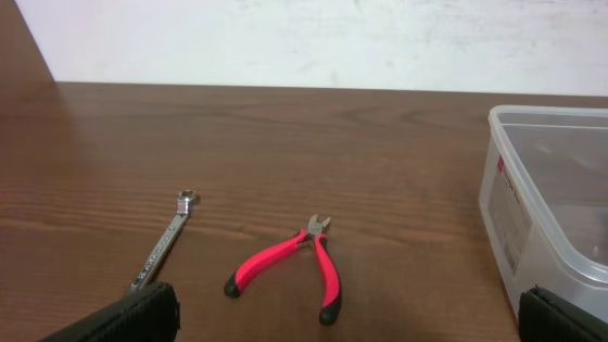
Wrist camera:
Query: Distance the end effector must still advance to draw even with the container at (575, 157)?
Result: approx. 22.8 cm
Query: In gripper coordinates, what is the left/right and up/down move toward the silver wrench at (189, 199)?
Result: left by 15.7 cm; down by 9.6 cm
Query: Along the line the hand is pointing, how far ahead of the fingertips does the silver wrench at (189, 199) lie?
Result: approx. 22.9 cm
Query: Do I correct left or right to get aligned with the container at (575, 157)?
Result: right
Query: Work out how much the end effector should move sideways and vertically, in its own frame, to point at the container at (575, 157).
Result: right by 20.8 cm; down by 5.2 cm
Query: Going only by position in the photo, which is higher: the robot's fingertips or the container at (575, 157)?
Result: the container at (575, 157)
